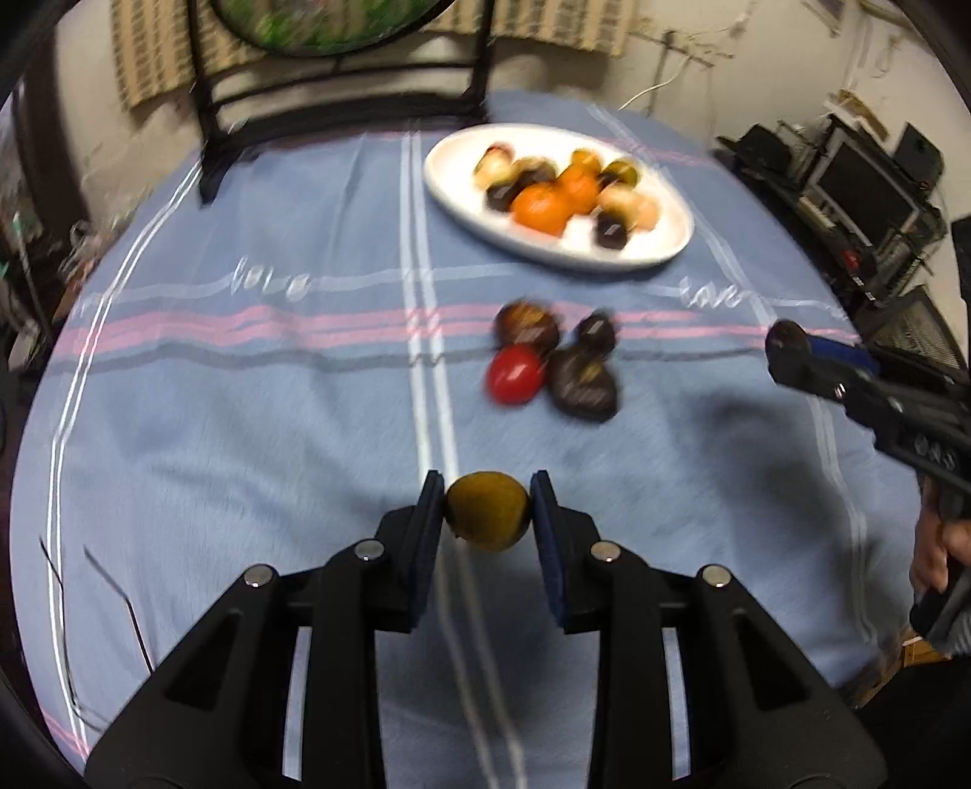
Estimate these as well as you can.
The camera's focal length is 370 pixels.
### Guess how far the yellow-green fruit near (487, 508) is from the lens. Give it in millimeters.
The depth is 108 millimeters.

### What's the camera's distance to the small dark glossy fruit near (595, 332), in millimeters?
Looks like 224 millimeters.

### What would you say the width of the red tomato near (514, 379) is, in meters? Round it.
I'd put it at 0.03 meters.

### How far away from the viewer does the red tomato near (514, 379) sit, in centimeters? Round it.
20 centimeters, roughly.

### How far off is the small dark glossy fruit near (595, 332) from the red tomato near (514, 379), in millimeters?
approx 67 millimeters

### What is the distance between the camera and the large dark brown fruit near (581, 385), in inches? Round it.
The depth is 8 inches.

